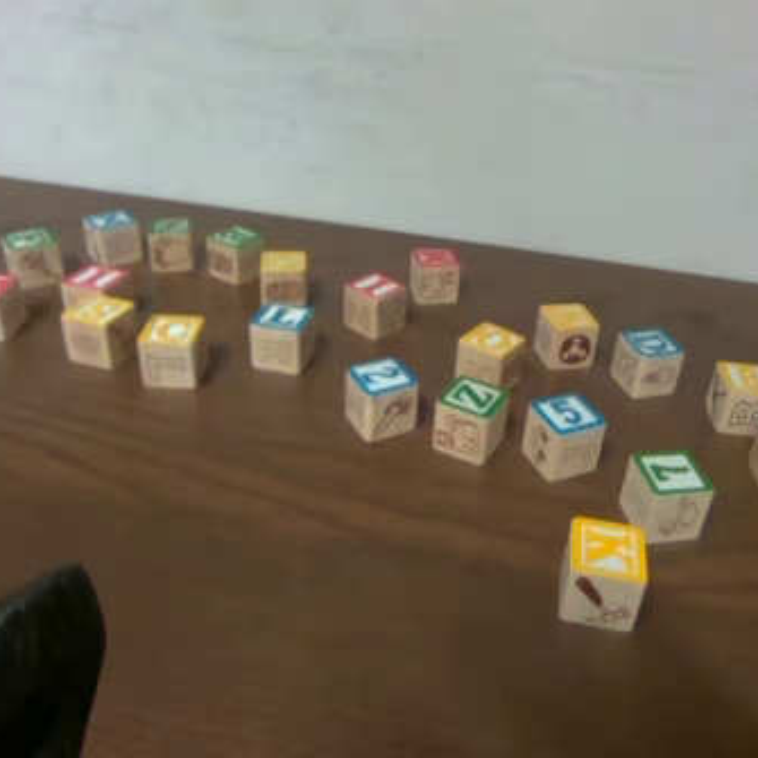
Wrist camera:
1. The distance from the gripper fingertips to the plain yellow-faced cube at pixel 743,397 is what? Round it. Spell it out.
Thirty-five centimetres
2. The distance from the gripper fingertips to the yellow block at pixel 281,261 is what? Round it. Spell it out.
Forty-three centimetres
